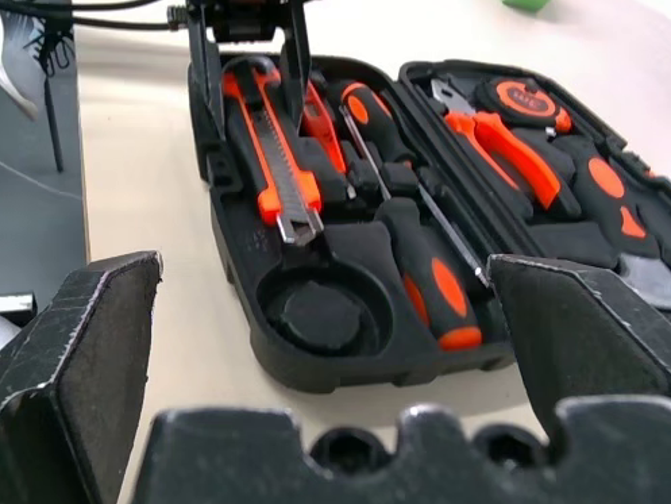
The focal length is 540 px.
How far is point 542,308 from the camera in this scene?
0.09m

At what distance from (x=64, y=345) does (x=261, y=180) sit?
206 mm

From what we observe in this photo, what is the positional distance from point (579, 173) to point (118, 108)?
298 millimetres

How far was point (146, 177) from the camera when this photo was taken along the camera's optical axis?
0.29 m

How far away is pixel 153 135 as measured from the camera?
316 millimetres

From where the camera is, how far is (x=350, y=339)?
22.6 cm

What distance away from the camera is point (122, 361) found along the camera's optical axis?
75 mm

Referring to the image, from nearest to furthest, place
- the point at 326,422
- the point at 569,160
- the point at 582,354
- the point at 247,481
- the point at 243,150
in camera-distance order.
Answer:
the point at 247,481
the point at 582,354
the point at 326,422
the point at 243,150
the point at 569,160

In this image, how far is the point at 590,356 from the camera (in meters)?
0.07

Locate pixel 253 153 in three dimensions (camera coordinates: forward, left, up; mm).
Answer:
(272, 43, 51)

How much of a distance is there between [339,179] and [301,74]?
0.06 m

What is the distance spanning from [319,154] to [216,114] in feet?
0.20

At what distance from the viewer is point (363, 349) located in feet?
0.74

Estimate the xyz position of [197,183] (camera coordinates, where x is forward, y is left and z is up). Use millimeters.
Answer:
(294, 78, 39)

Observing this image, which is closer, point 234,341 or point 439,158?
point 234,341

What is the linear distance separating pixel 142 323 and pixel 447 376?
7.10 inches

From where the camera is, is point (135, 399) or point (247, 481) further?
point (135, 399)

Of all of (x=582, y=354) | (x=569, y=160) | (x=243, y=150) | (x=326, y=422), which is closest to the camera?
(x=582, y=354)

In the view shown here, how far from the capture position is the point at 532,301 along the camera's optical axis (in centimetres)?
9.0

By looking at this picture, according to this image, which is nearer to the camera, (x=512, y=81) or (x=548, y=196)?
(x=548, y=196)

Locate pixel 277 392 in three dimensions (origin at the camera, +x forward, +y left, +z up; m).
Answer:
(0.217, 0.024, -0.058)

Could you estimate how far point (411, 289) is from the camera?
0.822 ft

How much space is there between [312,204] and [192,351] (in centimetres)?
8.9
